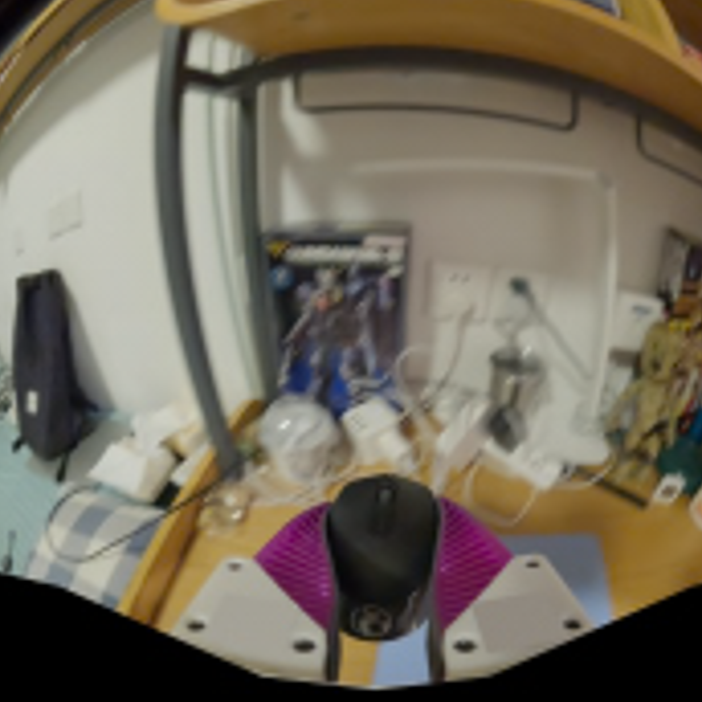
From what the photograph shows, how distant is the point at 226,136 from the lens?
44.9cm

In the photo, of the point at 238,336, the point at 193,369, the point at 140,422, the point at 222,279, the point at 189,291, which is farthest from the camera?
the point at 140,422

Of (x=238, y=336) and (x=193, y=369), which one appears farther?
(x=238, y=336)

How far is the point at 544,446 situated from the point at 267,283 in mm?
475

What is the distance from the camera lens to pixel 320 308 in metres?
0.48

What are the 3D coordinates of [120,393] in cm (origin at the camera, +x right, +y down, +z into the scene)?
(-62.5, 10.7, 81.0)

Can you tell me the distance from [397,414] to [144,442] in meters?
0.49

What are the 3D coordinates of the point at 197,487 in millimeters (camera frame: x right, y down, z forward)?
(-206, 178, 418)

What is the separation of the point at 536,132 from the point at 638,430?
1.505 feet

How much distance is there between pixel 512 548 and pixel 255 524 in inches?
12.73

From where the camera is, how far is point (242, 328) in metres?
0.60

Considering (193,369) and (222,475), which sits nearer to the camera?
(193,369)

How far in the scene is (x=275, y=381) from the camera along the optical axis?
0.60 metres

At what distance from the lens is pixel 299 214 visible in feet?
1.66

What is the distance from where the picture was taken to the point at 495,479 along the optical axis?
45.0 centimetres

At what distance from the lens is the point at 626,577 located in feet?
0.86

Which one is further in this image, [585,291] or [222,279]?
[222,279]

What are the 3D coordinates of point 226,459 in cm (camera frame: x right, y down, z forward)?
(-17.3, 14.6, 45.5)

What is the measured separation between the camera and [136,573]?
0.926ft

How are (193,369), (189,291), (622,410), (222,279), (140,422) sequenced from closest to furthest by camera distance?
(189,291) → (193,369) → (622,410) → (222,279) → (140,422)

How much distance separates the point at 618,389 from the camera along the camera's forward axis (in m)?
0.50

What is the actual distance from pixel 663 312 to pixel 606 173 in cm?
22.9

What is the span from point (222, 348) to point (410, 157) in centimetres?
46.5
